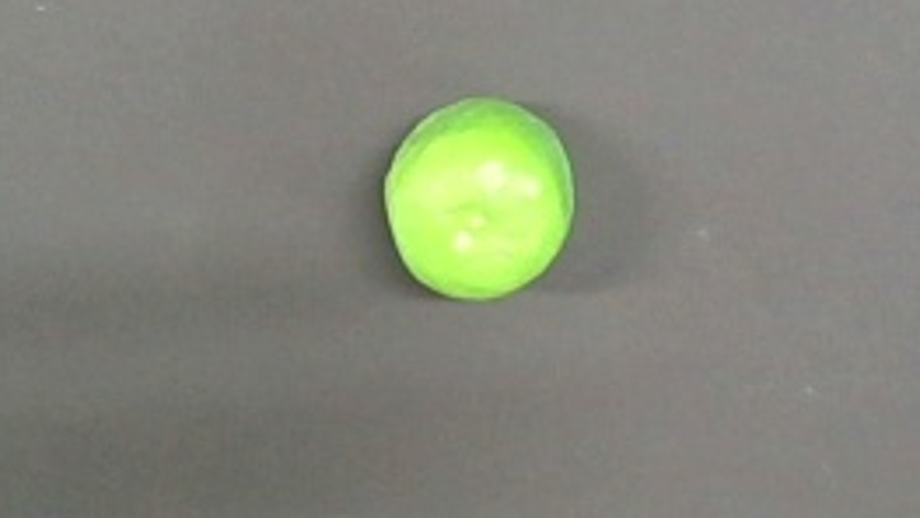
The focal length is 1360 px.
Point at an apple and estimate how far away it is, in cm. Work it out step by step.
Pixel: (477, 197)
Opposite edges: (479, 99), (479, 299)
Apparent size = 299 − 99 = 200 px
True size ≈ 7.8 cm
Depth = focal length × true size ÷ apparent size = 1360 × 7.8 ÷ 200 = 53.0 cm
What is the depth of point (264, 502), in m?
0.610
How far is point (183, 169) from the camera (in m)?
0.576
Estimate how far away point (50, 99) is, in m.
0.570
